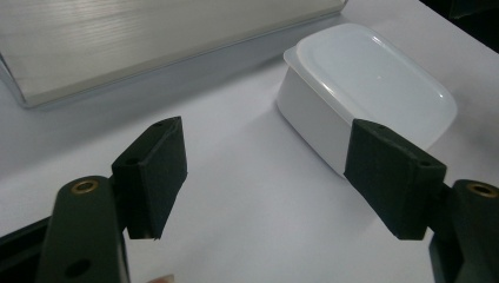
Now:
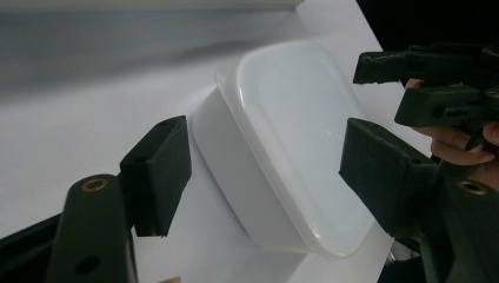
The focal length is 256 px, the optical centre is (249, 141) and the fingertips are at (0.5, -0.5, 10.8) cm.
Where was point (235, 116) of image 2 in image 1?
[306, 80]
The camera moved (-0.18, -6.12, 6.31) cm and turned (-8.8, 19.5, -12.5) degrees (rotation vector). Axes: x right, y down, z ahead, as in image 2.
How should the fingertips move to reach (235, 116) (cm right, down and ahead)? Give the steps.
In image 1: (306, 80)
Lens distortion: small
Corrected for the turn = (306, 80) rotated by (8.8, -19.5, 12.5) degrees = (235, 43)
Parallax in y = 43 - 116 = -73 px
Pixels from centre = 43 - 141 = -98 px
Depth = (focal length * move down - pixels from centre * move ahead) / parallax = (256 * (-6.12) - (-98) * 6.31) / (-73) = (-1566.72 - (-618.38)) / (-73) = -948.34 / (-73) = 13.0 cm
Right of the camera = (x - centre x) * depth / focal length = (235 - 249) * 13.0 / 256 = -0.7 cm
Down from the camera = (y - centre y) * depth / focal length = (116 - 141) * 13.0 / 256 = -1.3 cm
From the fingertips = (right, down, depth) - fingertips = (-0.7, -1.3, 13.0) - (0.5, -0.5, 10.8) = (-1.2, -0.8, 2.2) cm
Between the fingers? no
